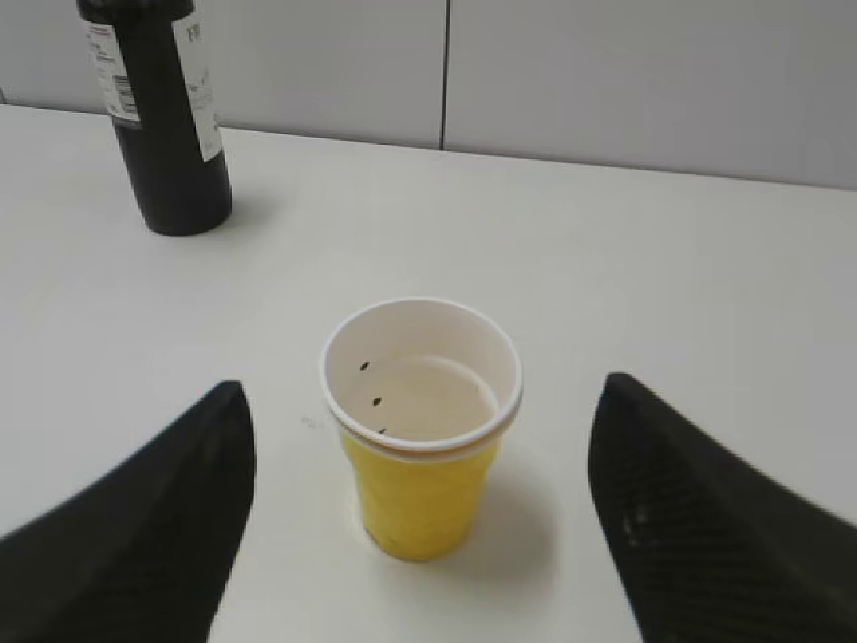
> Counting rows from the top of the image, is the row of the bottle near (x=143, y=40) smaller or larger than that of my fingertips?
Smaller.
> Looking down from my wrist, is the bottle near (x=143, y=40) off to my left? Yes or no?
Yes.
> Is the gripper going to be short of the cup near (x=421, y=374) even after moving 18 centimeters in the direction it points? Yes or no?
No.
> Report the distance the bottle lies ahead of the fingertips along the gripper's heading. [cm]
~27.1 centimeters.
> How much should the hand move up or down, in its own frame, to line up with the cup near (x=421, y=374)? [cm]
Down by 6.2 centimeters.
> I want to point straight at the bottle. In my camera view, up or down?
Up.
